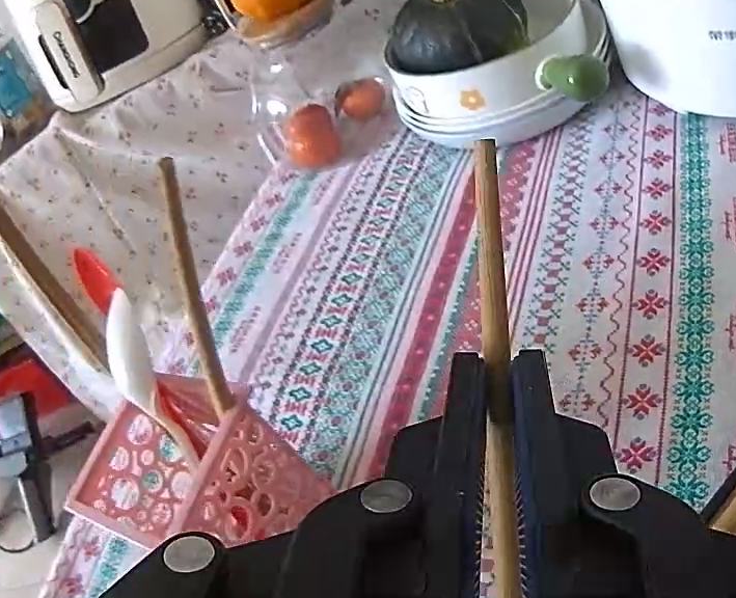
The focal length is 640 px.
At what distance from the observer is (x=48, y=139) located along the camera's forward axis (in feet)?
2.219

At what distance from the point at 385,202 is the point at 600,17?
0.207 metres

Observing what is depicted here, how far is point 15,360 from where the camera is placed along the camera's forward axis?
36.64 inches

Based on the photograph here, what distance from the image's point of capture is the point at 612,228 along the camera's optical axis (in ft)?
1.129

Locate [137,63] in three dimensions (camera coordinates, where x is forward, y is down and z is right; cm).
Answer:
(64.2, -24.5, -26.4)

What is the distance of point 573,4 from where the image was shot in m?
0.385

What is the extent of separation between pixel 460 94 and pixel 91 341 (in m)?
0.272

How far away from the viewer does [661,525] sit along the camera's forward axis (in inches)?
2.76

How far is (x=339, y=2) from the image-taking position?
0.476 metres

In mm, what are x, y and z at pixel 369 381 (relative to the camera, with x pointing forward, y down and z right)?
(354, 46, 0)

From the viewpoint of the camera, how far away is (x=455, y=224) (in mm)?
407

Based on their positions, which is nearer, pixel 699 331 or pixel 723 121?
pixel 699 331

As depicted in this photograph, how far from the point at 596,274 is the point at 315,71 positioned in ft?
0.940

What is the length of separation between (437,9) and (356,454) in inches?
11.53

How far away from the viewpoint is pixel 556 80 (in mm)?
365

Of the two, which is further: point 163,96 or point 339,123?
point 163,96

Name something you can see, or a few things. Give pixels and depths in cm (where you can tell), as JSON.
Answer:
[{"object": "red spoon", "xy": [99, 282], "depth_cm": 27.1}, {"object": "single wooden chopstick", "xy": [493, 246]}, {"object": "patterned tablecloth", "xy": [706, 256], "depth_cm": 29.9}, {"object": "squash", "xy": [455, 27], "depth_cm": 39.7}, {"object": "glass jar", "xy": [301, 90]}, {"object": "white spoon", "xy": [130, 340], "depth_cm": 25.2}]

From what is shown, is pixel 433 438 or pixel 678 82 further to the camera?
pixel 678 82
